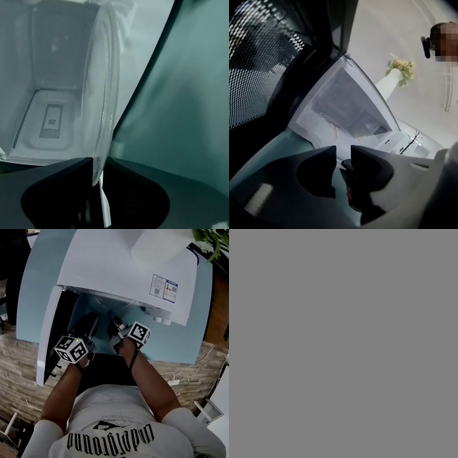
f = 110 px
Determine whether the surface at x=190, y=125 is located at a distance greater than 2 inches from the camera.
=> Yes
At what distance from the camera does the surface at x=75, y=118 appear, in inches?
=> 12.7 inches
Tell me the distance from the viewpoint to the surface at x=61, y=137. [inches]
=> 10.9 inches
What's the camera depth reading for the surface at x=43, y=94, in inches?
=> 13.3 inches
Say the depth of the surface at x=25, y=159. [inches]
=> 7.8 inches
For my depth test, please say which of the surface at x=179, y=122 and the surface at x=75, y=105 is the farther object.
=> The surface at x=75, y=105
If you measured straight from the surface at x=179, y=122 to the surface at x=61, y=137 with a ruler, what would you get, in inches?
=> 10.6 inches
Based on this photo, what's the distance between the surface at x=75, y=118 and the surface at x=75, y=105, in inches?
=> 2.1 inches
